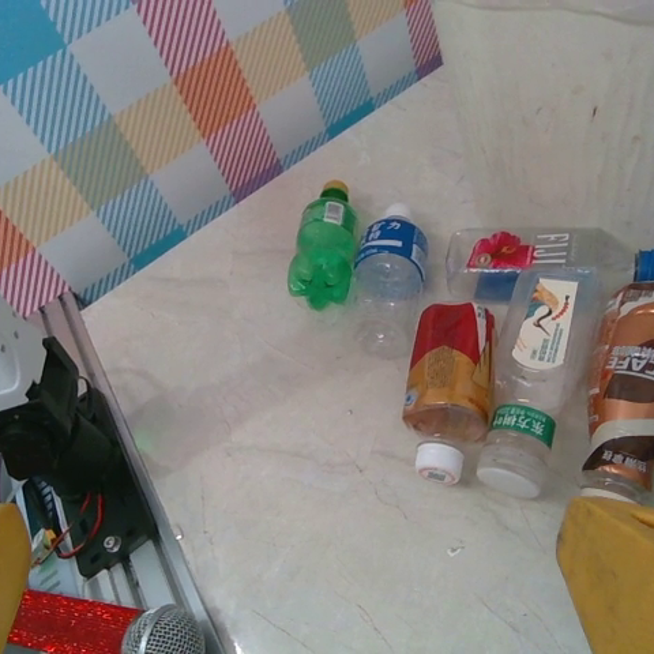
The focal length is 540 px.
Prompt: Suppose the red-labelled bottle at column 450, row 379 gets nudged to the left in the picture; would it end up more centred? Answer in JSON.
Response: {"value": "yes"}

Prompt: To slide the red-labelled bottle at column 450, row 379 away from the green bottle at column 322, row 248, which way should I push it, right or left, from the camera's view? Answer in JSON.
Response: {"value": "right"}

